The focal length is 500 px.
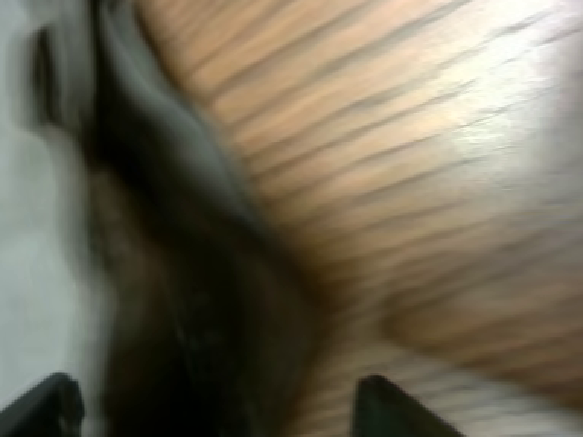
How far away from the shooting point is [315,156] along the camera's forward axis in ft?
0.361

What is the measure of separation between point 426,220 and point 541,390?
38 mm

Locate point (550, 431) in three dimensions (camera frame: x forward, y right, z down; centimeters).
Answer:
(10.1, 4.8, 4.0)

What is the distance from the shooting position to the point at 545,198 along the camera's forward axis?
0.092 metres

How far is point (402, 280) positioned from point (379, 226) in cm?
1.2

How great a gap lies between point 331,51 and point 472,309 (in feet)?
0.192

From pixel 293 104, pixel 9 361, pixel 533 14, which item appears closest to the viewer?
pixel 533 14

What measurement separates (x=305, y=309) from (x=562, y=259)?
5.2 cm

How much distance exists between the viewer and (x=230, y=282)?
123 mm

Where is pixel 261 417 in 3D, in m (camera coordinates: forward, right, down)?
(0.130, -0.008, 0.052)

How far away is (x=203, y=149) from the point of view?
0.118 metres

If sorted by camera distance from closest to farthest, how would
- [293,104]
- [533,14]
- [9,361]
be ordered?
[533,14] < [293,104] < [9,361]

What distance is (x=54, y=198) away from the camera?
151mm

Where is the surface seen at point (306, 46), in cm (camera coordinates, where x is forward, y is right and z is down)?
(10.5, 0.3, -3.6)

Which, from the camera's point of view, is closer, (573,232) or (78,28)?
(573,232)

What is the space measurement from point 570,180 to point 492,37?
2.7cm

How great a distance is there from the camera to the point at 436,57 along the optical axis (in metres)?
0.095

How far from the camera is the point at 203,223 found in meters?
0.122

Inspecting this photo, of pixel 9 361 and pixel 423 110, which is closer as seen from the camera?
pixel 423 110

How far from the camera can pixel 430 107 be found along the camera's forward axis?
3.82 inches

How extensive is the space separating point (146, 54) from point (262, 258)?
0.059 meters

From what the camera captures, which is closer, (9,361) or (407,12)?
(407,12)

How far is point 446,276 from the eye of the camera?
103 mm
